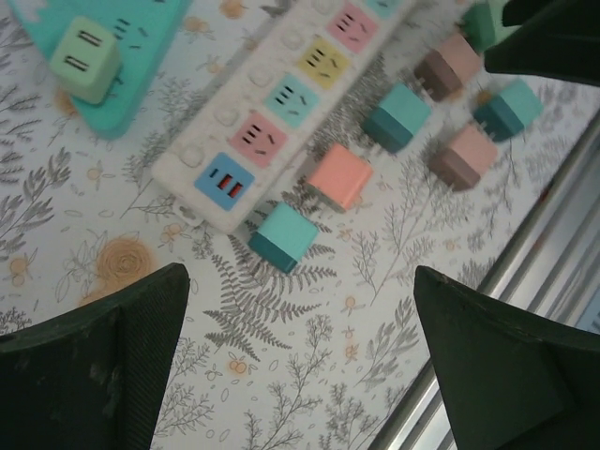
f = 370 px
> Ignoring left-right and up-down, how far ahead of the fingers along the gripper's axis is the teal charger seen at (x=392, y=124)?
It's 18.3cm.
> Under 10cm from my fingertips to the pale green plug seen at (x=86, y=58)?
No
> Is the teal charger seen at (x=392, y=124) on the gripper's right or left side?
Right.
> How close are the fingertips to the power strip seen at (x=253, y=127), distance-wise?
The power strip seen at (x=253, y=127) is 17.0cm away.
